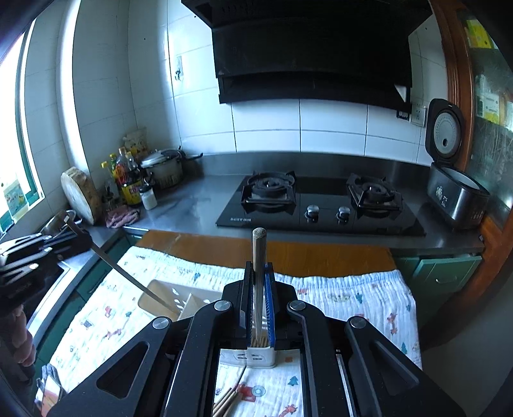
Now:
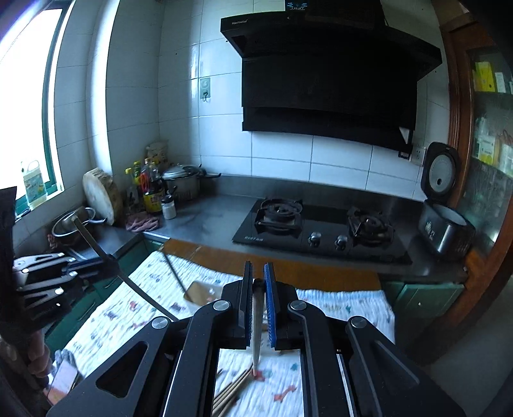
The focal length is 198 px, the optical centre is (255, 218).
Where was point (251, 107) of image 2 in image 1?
[227, 78]
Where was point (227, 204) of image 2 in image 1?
[212, 186]
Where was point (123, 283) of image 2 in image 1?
[100, 286]
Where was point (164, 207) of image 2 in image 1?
[143, 196]
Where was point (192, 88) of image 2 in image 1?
[164, 69]
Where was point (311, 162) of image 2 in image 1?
[301, 129]
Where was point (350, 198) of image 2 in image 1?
[348, 165]
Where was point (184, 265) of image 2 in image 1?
[161, 259]
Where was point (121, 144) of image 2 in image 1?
[95, 139]
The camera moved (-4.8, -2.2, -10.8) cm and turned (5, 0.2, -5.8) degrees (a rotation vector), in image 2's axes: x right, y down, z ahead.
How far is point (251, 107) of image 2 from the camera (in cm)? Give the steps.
In image 1: (227, 78)
Lens distortion: too large to triangulate
Depth by eye ≈ 88.9 cm
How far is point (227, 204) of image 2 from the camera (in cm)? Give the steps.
In image 1: (212, 186)
Lens distortion: small
With the camera's turn undone = (212, 186) rotated by (-5, -0.2, 5.8) degrees = (214, 199)
Disparity in x = 214 - 227 = -13 px
Pixels from centre = 214 - 255 = -41 px
Depth = (focal length · move right - pixels from centre · move ahead) / disparity = (198 · (-4.8) - (-41) · (-10.8)) / (-13) = (-950.4 - 442.8) / (-13) = -1393.2 / (-13) = 107.2 cm
